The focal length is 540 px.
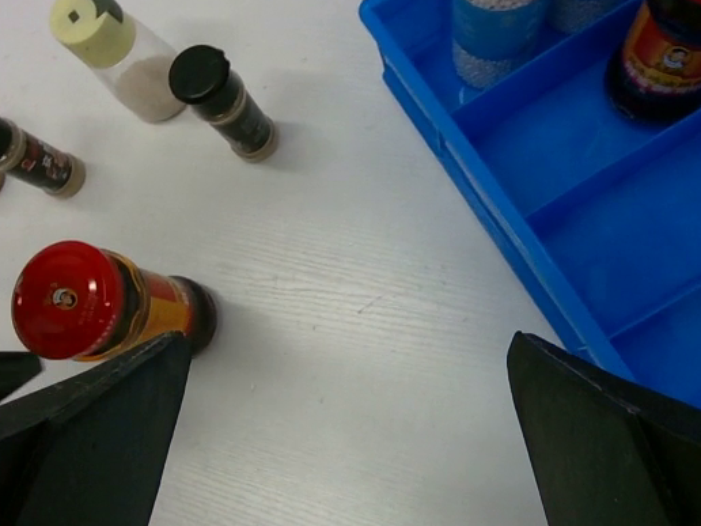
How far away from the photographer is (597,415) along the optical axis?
0.092 m

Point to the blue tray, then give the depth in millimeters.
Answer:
(621, 200), 361 millimeters

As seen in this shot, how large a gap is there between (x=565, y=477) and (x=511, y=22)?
0.288m

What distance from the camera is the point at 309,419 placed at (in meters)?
0.379

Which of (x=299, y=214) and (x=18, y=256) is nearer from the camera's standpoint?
(x=299, y=214)

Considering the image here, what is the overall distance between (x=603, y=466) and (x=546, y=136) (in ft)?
1.085

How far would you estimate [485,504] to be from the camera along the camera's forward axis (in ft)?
1.133

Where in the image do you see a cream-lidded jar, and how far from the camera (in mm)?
[117,44], 369 mm

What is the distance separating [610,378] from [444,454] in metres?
0.275

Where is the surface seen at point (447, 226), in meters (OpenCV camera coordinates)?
(0.070, -0.026, 0.386)

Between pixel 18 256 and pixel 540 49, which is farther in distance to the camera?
pixel 18 256

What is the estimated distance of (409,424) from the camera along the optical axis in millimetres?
364

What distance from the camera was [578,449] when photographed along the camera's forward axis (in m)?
0.101

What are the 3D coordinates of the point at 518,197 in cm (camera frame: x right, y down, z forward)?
(11.8, -4.6, 37.7)

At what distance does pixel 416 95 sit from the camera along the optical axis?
1.055ft

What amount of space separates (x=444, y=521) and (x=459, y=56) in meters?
0.314

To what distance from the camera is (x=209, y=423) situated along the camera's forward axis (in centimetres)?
39.2

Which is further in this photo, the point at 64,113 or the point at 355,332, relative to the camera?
the point at 64,113

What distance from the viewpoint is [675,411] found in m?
0.086
